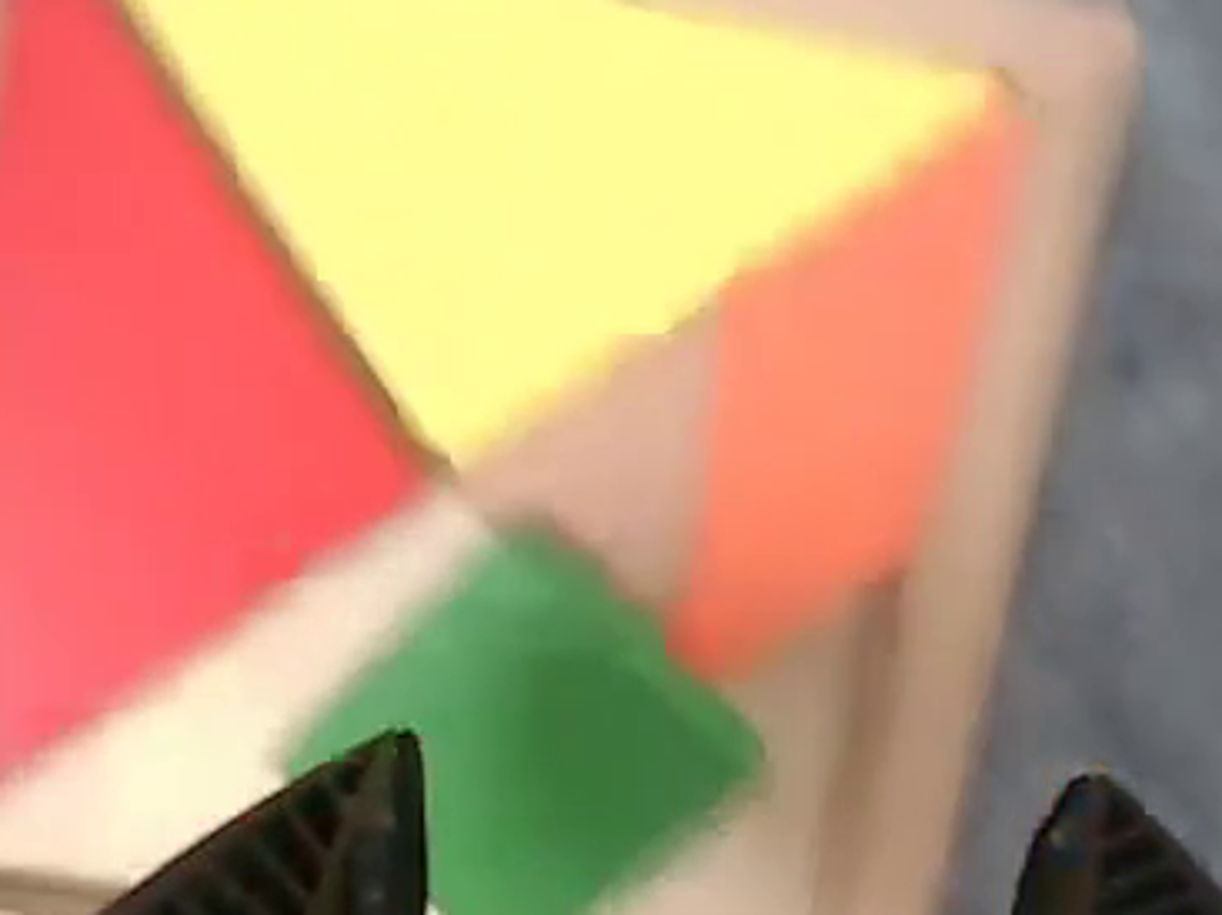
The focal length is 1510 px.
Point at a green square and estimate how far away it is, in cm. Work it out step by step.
Position in the image: (549, 736)
Edges: (400, 627), (646, 873)
Span in the image = sqrt((646 - 400)^2 + (873 - 627)^2) = 348 px
Real span: about 3.7 cm
Distance = focal length * real span / span in the image = 1510 * 3.7 / 348 = 16.1 cm
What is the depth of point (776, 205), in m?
0.162
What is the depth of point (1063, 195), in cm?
16.7
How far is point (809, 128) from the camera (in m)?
0.162
